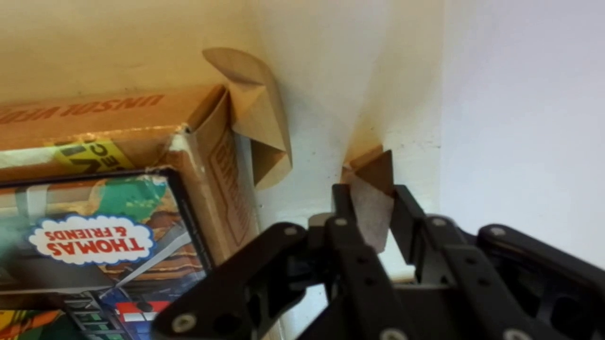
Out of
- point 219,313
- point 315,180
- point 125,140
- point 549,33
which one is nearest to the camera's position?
point 219,313

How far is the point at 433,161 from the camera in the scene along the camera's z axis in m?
0.195

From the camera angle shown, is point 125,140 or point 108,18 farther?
point 108,18

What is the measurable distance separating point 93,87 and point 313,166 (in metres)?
0.124

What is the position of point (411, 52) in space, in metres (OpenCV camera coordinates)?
(0.050, -0.056, 0.163)

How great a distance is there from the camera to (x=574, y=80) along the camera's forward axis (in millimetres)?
167

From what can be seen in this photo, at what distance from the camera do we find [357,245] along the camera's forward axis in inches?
4.21

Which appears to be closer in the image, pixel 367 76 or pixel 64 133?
pixel 64 133

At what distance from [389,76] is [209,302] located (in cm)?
13.2

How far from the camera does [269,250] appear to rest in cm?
10.8

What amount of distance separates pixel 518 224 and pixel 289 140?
6.13 inches

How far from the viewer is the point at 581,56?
0.160m

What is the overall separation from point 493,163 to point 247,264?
15.7 centimetres

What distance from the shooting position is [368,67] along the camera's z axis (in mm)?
168

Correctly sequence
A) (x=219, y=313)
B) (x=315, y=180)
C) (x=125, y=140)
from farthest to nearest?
(x=315, y=180)
(x=125, y=140)
(x=219, y=313)

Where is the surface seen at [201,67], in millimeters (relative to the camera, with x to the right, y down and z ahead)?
(-51, -51, 172)

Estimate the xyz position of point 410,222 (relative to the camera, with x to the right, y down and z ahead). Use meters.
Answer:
(0.041, 0.020, 0.136)

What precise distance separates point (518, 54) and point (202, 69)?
0.151 metres

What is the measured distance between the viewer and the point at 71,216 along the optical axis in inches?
5.77

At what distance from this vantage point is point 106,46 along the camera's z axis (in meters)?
0.168

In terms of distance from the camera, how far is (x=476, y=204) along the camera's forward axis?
0.692 feet

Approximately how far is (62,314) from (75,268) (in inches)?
1.51
